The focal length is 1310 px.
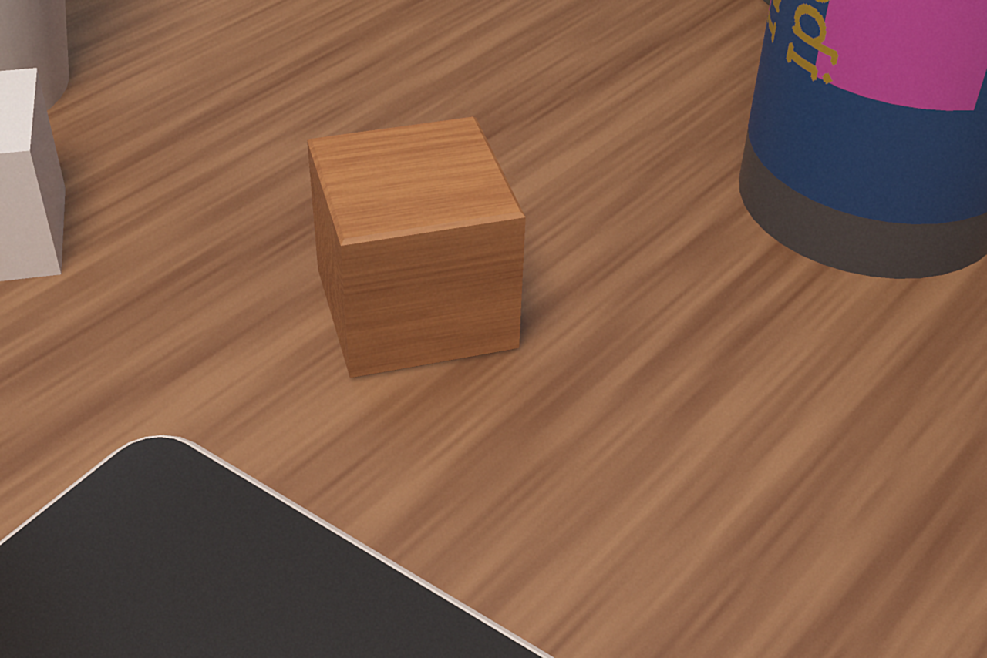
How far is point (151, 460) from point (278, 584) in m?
0.037

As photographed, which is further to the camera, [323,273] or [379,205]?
[323,273]

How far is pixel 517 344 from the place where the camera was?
10.40 inches

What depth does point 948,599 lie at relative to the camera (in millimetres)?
222

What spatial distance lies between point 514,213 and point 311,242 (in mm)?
65

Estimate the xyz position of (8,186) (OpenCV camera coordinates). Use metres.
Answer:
(-0.097, -0.029, 0.263)

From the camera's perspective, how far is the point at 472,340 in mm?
260

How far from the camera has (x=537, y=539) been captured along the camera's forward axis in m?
0.229

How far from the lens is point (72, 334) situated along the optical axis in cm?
26.6

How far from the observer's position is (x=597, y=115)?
0.331 m

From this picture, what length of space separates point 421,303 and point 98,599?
0.263 feet

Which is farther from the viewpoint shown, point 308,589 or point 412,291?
point 412,291

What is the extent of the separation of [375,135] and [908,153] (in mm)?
107

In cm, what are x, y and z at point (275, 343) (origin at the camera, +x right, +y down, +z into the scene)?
(-4.4, 0.3, 26.5)

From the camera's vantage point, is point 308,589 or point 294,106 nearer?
point 308,589

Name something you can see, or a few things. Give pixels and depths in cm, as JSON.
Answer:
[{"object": "block", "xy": [416, 244], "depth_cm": 24.0}]

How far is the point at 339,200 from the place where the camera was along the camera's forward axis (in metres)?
0.244

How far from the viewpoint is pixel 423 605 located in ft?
0.684
